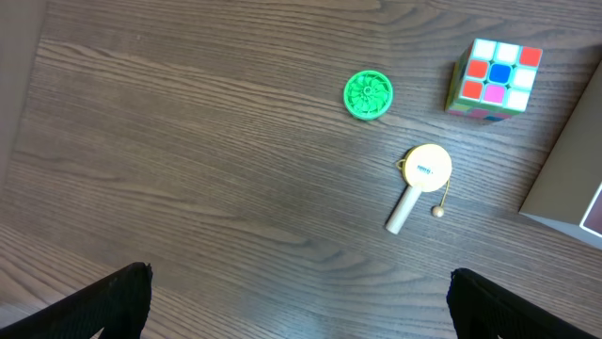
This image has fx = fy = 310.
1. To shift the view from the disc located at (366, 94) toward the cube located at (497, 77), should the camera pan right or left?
Right
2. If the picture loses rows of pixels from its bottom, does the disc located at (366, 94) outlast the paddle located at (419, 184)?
Yes
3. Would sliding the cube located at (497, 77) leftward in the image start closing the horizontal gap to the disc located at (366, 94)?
Yes
